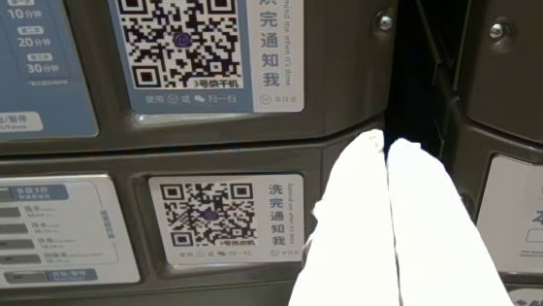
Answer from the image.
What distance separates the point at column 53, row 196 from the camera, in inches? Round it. Roughly 16 inches.
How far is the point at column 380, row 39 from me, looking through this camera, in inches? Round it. Roughly 14 inches.
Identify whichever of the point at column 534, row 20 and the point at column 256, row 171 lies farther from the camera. The point at column 256, row 171.
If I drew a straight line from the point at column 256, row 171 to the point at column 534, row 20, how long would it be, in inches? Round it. Roughly 7 inches.
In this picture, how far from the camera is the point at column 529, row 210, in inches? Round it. Roughly 16 inches.
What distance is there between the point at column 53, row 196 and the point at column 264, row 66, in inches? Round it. Roughly 6 inches.
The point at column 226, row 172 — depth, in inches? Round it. Roughly 16 inches.
